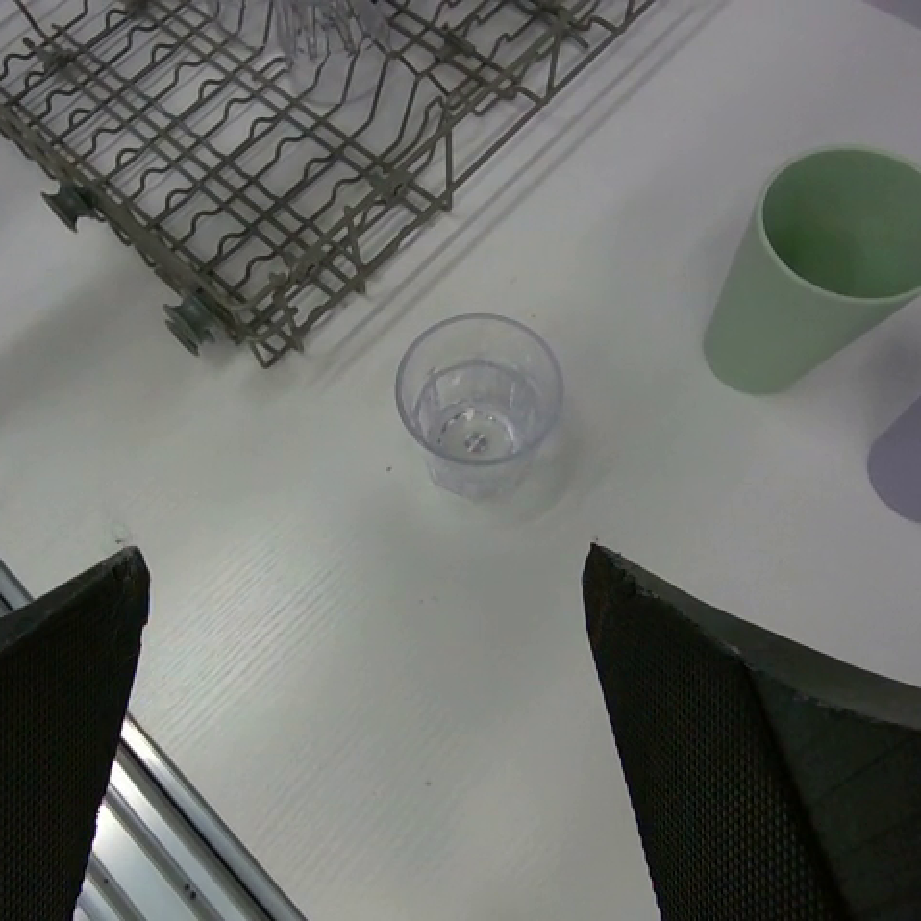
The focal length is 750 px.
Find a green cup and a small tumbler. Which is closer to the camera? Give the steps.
Green cup: pixel (850, 235), depth ≈ 38.6 cm
Small tumbler: pixel (479, 379), depth ≈ 44.5 cm
Depths: 38.6 < 44.5
Answer: green cup
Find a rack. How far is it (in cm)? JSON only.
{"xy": [262, 197], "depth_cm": 53.1}
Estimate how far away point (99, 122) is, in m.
0.567
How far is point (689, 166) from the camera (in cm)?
50.7
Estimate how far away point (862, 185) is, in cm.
36.4
